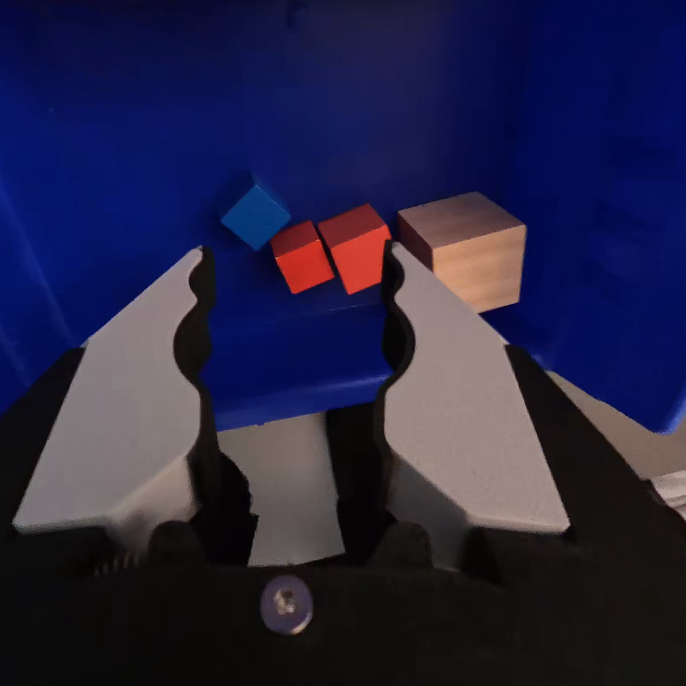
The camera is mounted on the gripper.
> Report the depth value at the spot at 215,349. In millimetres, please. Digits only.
215
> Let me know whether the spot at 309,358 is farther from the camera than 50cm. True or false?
false
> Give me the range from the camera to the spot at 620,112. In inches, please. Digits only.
5.9
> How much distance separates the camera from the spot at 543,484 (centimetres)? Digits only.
7.3
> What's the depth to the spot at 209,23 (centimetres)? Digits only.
13.9
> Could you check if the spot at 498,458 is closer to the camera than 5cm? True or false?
false
